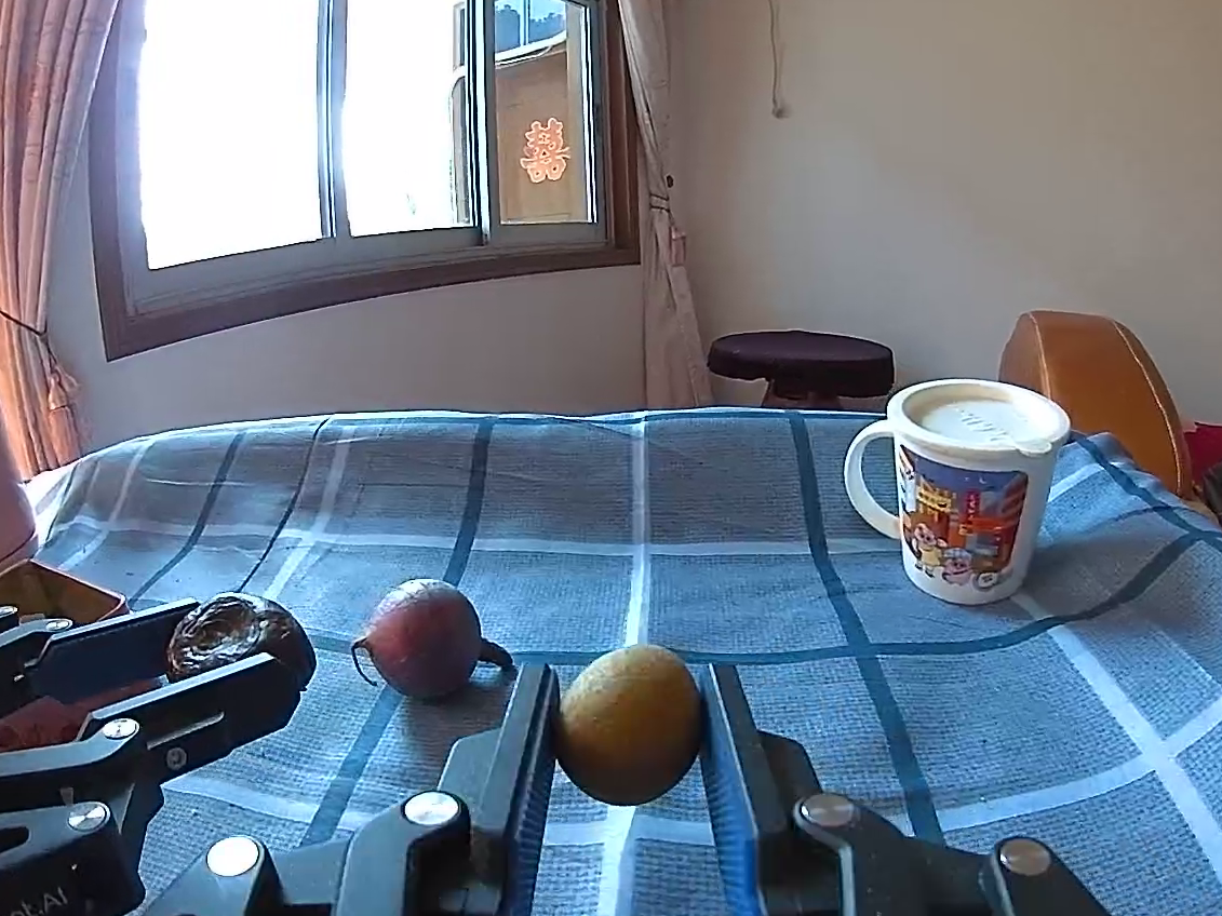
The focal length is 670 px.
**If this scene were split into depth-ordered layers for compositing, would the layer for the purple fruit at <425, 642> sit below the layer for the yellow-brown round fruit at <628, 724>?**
Yes.

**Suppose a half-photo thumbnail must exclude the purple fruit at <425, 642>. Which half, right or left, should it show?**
Right.

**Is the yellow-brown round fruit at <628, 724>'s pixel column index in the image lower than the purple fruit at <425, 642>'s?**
No.

